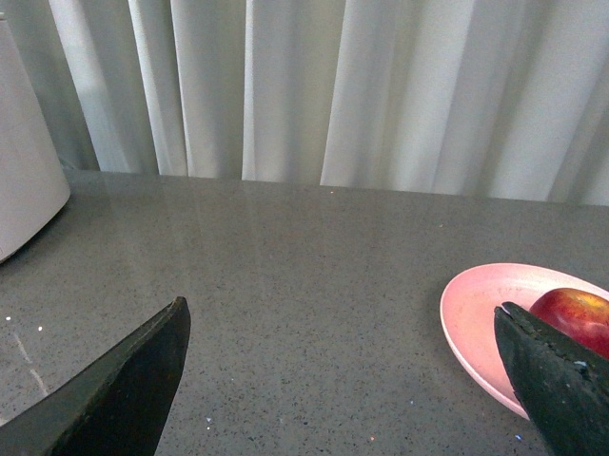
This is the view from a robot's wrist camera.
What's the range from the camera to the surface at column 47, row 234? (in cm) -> Somewhere near 58.5 centimeters.
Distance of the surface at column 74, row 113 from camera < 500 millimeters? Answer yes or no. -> No
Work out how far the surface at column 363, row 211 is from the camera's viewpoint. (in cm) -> Approximately 65.4 centimeters.
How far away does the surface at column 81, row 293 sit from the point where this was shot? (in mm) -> About 468 millimeters from the camera.
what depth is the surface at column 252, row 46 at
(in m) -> 0.588 meters from the camera.
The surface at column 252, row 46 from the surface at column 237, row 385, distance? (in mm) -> It comes to 494 millimeters.
